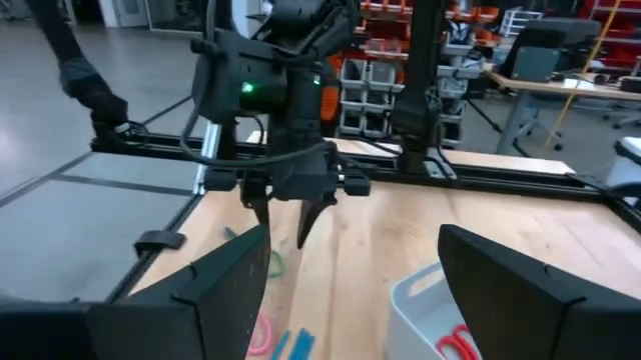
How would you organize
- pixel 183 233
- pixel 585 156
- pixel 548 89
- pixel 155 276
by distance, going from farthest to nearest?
pixel 585 156 > pixel 548 89 > pixel 183 233 > pixel 155 276

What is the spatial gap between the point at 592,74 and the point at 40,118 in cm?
453.3

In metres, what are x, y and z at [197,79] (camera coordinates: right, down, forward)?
(-0.108, -0.089, 0.279)

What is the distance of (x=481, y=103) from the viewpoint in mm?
4045

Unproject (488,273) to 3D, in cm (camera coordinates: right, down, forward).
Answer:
(4.0, 2.2, 7.9)

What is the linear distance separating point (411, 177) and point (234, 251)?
0.562 metres

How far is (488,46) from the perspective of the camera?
2.013m

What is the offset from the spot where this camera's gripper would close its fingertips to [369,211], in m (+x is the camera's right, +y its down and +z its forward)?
(0.065, 0.029, 0.422)

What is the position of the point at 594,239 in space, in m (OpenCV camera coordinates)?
(0.424, 0.089, 0.501)

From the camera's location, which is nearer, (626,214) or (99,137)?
(626,214)

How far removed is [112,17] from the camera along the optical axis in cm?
600.5

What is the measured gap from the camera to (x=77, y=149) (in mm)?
2521

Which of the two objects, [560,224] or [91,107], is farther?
[91,107]

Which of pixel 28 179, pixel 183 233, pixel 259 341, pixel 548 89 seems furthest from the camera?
pixel 28 179

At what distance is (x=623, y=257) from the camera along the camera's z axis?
1.540 feet

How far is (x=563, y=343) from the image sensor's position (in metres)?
0.058

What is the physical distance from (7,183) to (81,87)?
7.243 feet

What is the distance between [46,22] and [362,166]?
1.926ft

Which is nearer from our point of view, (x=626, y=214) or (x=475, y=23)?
(x=626, y=214)

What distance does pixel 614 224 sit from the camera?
542 millimetres

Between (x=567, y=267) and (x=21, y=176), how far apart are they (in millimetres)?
2911

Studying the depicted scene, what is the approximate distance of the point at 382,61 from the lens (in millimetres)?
2091

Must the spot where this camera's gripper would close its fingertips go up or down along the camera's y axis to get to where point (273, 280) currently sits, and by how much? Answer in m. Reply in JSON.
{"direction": "down", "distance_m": 0.101}

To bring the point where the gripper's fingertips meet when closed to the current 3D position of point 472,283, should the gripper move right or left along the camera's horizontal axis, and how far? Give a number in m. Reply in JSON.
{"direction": "right", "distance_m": 0.029}

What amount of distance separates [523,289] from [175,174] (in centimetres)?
247.0

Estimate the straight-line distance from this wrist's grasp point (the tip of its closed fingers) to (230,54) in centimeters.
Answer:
21.1

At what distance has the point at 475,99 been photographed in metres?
4.127
